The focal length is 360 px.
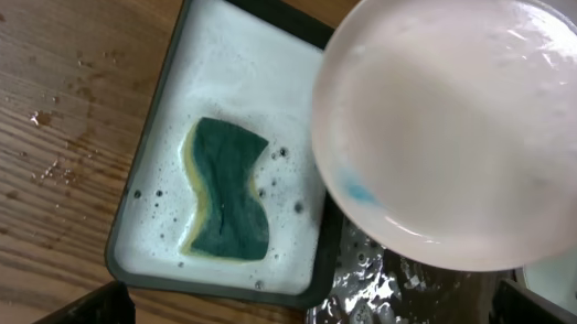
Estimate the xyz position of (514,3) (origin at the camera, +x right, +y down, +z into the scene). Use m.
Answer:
(0.121, -0.085, 0.184)

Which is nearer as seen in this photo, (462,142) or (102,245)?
(462,142)

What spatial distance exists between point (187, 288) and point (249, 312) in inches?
2.52

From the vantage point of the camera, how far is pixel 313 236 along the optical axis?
1.146 ft

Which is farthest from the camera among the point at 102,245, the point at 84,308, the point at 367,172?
the point at 102,245

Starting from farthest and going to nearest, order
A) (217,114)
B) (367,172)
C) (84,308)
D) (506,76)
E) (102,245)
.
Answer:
(217,114) → (102,245) → (367,172) → (506,76) → (84,308)

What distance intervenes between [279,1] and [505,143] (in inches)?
10.30

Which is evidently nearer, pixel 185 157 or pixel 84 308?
pixel 84 308

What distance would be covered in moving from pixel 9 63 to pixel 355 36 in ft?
0.827

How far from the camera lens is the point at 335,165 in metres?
0.241

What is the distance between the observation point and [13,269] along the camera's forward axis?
0.846ft

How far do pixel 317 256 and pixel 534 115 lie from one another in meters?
0.221

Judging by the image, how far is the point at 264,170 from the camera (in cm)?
34.0

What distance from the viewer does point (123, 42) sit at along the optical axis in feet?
1.024

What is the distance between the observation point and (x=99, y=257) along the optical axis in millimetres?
280

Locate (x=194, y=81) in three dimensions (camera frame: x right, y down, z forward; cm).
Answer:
(-8.3, -7.2, 32.9)

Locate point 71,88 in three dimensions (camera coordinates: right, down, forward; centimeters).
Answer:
(-16.8, -5.7, 29.0)

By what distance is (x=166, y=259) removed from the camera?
0.291m

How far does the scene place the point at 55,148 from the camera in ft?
0.918

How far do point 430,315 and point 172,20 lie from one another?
0.419 m

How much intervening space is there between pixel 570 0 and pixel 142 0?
31.5cm

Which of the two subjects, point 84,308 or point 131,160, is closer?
point 84,308

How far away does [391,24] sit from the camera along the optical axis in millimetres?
207
